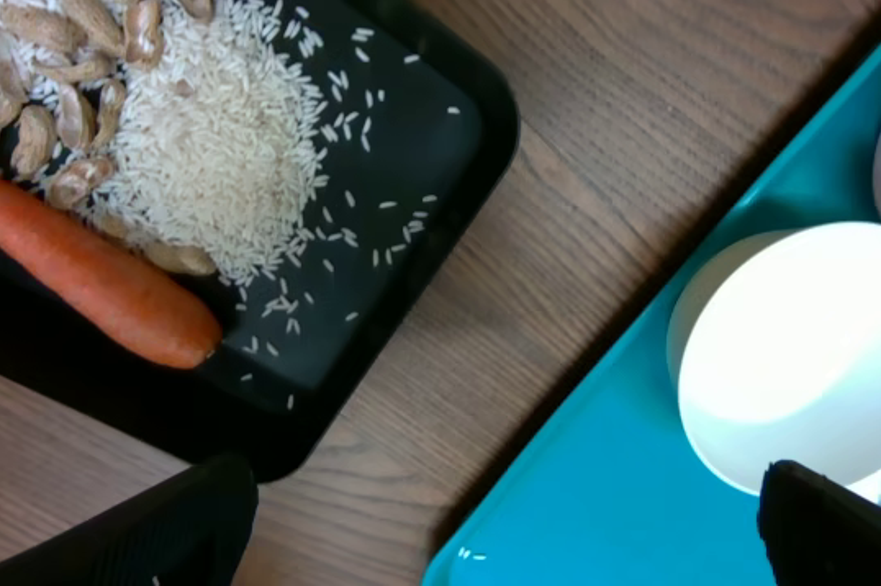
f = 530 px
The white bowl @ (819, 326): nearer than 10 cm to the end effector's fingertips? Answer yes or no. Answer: no
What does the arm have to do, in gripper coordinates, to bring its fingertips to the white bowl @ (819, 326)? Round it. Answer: right by 15 cm, then down by 5 cm, then forward by 15 cm
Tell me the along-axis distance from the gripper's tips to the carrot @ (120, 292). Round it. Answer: approximately 11 cm
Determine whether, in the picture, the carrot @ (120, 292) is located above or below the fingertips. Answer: above
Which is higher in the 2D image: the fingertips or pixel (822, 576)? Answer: the fingertips
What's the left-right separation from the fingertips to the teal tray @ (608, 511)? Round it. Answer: right by 5 cm
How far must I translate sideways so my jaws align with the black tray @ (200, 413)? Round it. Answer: left by 13 cm
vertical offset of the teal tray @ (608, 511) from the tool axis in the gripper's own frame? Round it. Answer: down by 15 cm
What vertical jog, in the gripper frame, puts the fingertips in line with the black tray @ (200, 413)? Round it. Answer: down by 7 cm
